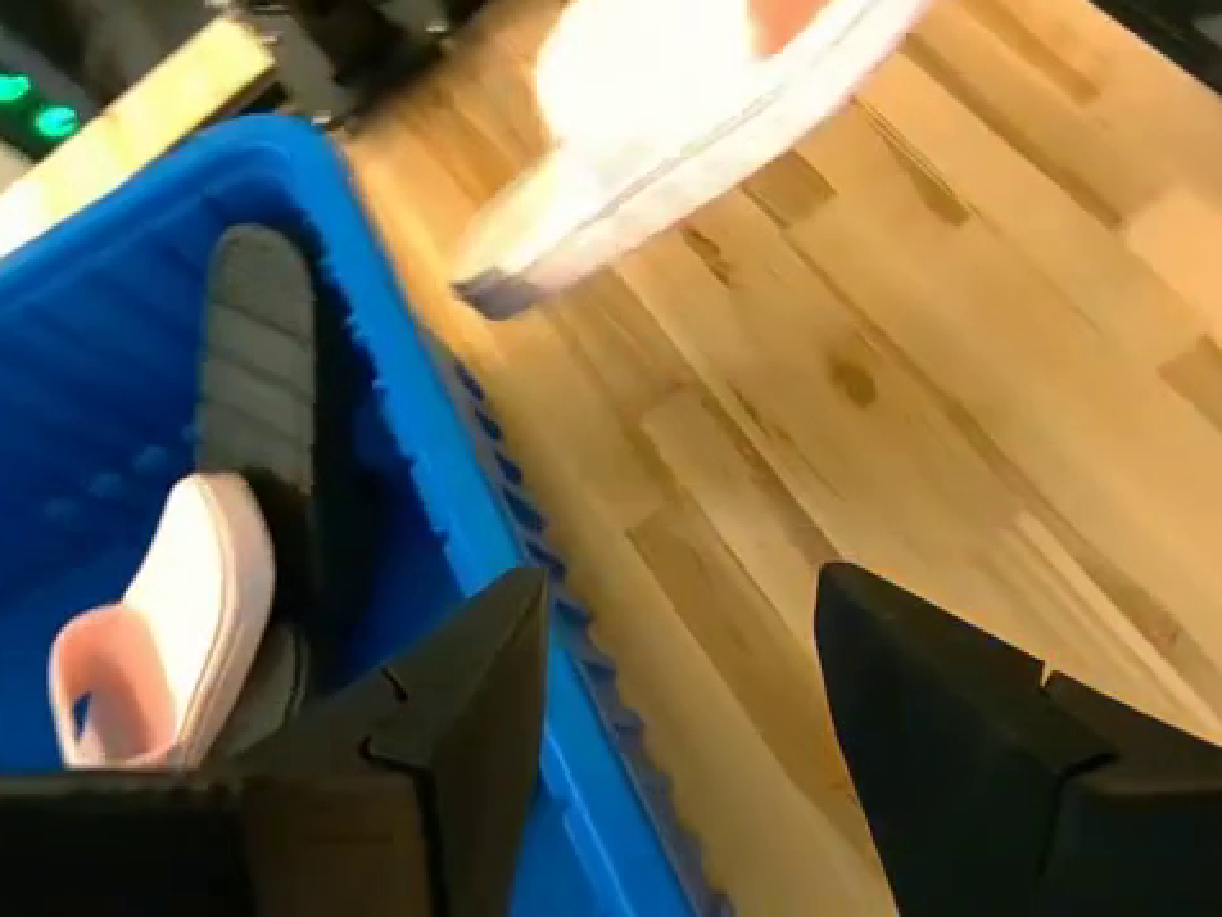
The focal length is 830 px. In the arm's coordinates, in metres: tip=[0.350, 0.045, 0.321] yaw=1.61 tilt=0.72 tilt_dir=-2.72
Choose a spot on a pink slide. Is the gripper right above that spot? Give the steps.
Pink slide: pixel (152, 651)
Going straight down, the gripper lands at: (858, 697)
Gap right in the picture ≈ -0.331 m
Gap up in the picture ≈ 0.023 m
Picture right, in the arm's axes = (cos(yaw), sin(yaw)) = (cos(1.61), sin(1.61)) = (-0.039, 0.999)
Picture up, in the arm's axes = (-sin(yaw), cos(yaw)) = (-0.999, -0.039)
Move = gap right · picture right + gap up · picture up = -0.331 · (-0.039, 0.999) + 0.023 · (-0.999, -0.039) = (-0.010, -0.332) m
New position = tip + move = (0.350, 0.045) + (-0.010, -0.332) = (0.340, -0.287) m
Distance to move = √((-0.010)² + (-0.332)²) = 0.332 m
Lined up (within 0.02 m)? 0.332 ≥ 0.02, so no
